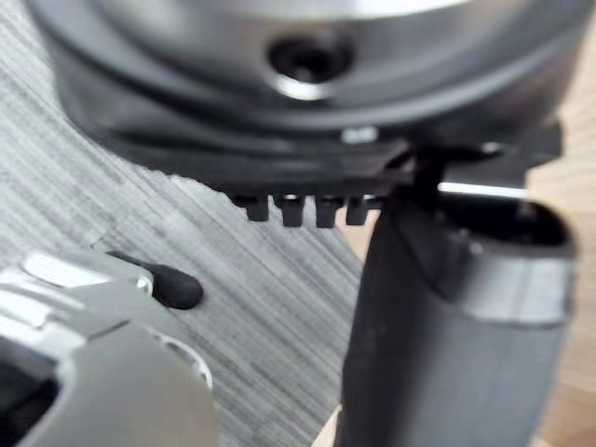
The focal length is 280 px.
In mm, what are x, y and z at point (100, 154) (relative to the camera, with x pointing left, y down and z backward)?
(382, -158, -502)

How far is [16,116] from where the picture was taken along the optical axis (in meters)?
0.46

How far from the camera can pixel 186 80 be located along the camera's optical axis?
0.04m

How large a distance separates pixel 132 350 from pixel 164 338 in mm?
45

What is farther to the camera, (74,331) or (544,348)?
(74,331)

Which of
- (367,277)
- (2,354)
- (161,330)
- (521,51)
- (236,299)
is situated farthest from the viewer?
(236,299)

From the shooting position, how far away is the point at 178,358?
130 millimetres

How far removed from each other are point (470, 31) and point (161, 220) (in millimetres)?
580

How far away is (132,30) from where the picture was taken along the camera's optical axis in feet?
0.13

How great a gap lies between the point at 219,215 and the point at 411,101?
1.830 ft

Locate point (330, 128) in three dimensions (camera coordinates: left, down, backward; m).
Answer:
(-0.003, -0.019, -0.046)

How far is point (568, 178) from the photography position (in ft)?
0.64

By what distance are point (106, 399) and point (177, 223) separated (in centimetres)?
50.3

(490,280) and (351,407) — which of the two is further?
(351,407)

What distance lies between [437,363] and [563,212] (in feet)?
0.79

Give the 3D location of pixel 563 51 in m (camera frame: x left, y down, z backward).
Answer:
(-0.036, -0.027, -0.039)

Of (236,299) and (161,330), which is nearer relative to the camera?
(161,330)

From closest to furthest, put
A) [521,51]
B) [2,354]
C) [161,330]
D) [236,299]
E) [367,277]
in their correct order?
1. [521,51]
2. [367,277]
3. [2,354]
4. [161,330]
5. [236,299]

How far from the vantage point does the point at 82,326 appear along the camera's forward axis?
0.366 feet

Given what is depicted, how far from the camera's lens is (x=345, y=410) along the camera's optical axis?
7.5cm

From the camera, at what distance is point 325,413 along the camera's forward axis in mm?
619

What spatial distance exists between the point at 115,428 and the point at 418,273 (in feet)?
0.30

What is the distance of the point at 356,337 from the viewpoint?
0.235ft
